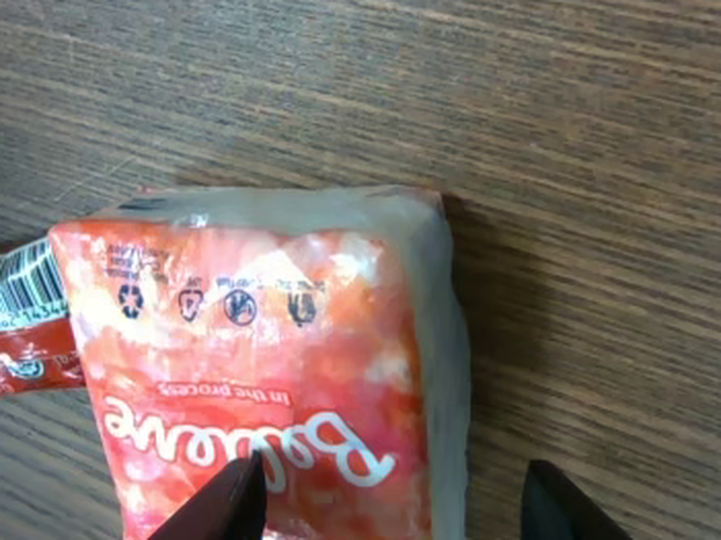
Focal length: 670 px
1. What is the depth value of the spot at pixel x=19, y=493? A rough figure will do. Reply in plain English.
It's roughly 17 centimetres from the lens.
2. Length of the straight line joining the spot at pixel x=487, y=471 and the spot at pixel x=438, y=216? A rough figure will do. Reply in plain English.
I get 5 centimetres.
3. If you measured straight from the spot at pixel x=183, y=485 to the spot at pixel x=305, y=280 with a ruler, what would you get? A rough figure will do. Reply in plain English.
About 4 centimetres apart.
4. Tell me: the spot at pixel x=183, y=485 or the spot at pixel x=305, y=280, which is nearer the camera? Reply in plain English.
Should be the spot at pixel x=305, y=280.
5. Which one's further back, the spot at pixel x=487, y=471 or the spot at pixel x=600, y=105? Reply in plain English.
The more distant is the spot at pixel x=487, y=471.
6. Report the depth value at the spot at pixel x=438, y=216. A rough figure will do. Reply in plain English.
Roughly 9 centimetres from the viewpoint.
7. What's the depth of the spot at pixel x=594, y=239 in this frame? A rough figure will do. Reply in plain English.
The camera is 9 centimetres from the spot at pixel x=594, y=239.
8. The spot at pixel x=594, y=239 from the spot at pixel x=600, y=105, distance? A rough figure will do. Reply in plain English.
roughly 2 centimetres
